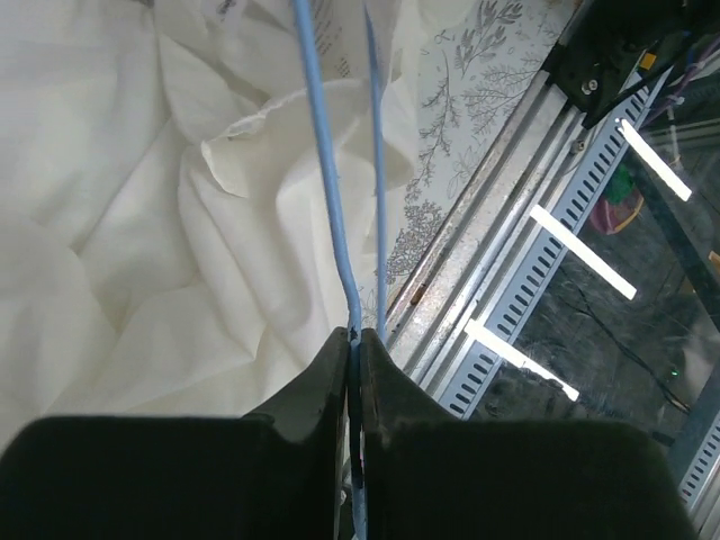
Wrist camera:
(1) Estimate how far from the lens pixel (82, 216) is.
Solution: Approx. 29.1 cm.
(2) In terms of distance from the camera, by what margin does pixel (618, 224) exceed pixel (417, 353)?
Solution: Approx. 6.2 cm.
(3) In the actual world, pixel (640, 20) is how far from pixel (82, 216)?
Solution: Approx. 47.9 cm.
(4) i need the depth for pixel (624, 389)
Solution: Approx. 48.6 cm.
(5) If I'm looking through this camera, how far away is pixel (640, 20)?
Solution: Approx. 38.1 cm.
(6) need distance pixel (624, 389) to pixel (284, 394)
Solution: Approx. 51.6 cm.
